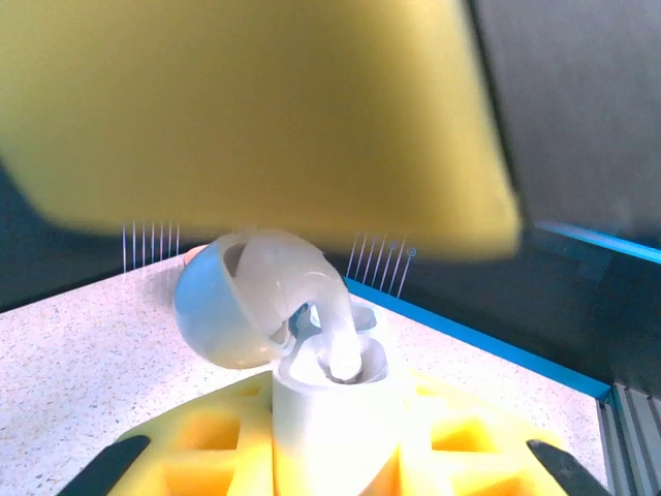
Question: What's the depth to the spot at pixel x=532, y=375?
Answer: around 59.3 cm

Question: Is it the white charging case located at x=331, y=408 or the spot at pixel x=121, y=315 that's closer to the camera?
Answer: the white charging case located at x=331, y=408

Question: Check: the spot at pixel x=586, y=290 nearer than 40 cm to camera? True or false?
Answer: false

Question: Between the spot at pixel x=62, y=355 and the spot at pixel x=160, y=439, which is nearer the lens?
Answer: the spot at pixel x=160, y=439

